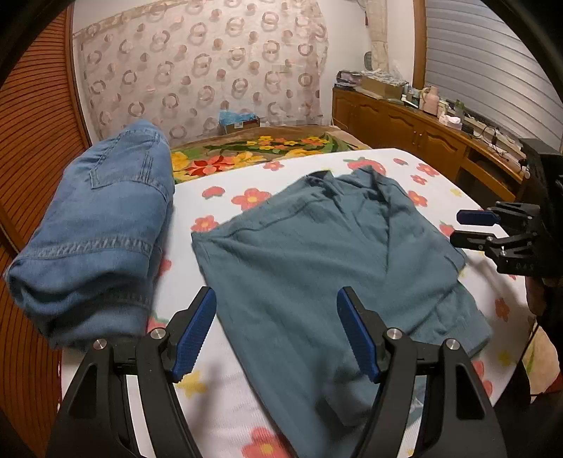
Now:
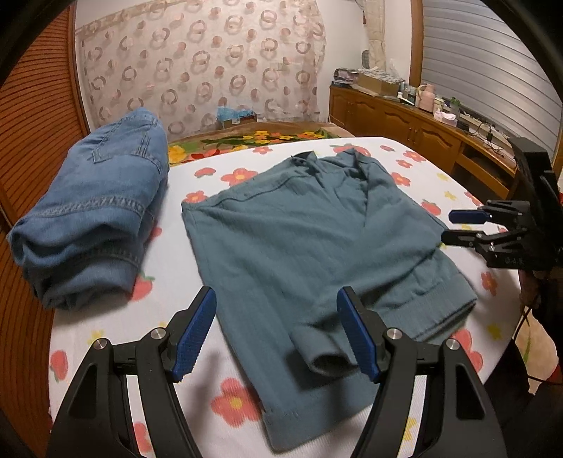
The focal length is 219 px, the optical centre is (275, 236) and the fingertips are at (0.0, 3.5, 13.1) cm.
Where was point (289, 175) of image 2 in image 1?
[306, 200]
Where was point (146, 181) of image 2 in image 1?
[151, 214]
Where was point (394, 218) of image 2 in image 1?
[419, 254]
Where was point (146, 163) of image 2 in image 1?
[150, 191]
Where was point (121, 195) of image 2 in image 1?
[125, 234]
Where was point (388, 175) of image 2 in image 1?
[408, 198]
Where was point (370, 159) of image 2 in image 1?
[389, 180]
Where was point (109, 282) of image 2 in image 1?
[120, 331]
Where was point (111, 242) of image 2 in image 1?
[117, 288]
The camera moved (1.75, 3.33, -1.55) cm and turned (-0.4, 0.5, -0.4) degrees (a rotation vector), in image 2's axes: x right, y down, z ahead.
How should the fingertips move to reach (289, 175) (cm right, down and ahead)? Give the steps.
Match in image 1: (306, 200)
Lens distortion: small
Without the rotation = (306, 200) rotated by (0.4, -0.5, 0.4) degrees = (304, 199)
Parallax in y = 199 - 175 = 24 px
Pixels from centre = 199 - 236 = -37 px
Depth = (focal length * move down - pixels from centre * move ahead) / parallax = (219 * 3.33 - (-37) * (-1.55)) / 24 = (729.27 - 57.35) / 24 = 671.92 / 24 = 28.0 cm
Right of the camera = (x - centre x) * depth / focal length = (289 - 275) * 28.0 / 219 = 1.8 cm
Down from the camera = (y - centre y) * depth / focal length = (175 - 236) * 28.0 / 219 = -7.8 cm
From the fingertips = (right, down, depth) - fingertips = (1.8, -7.8, 28.0) - (0.0, 3.5, 13.1) = (1.8, -11.3, 14.9) cm
Would the fingertips close on that exact spot? no
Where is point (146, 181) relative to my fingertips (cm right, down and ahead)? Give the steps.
Match in image 1: (151, 214)
Lens distortion: too large to triangulate
Estimated depth ~ 18.9 cm
Right of the camera ~ -13.1 cm
Down from the camera ~ -5.5 cm
From the fingertips = (right, down, depth) - fingertips = (-13.1, -5.5, 18.9) - (0.0, 3.5, 13.1) = (-13.1, -9.0, 5.8) cm
Would the fingertips close on that exact spot? no
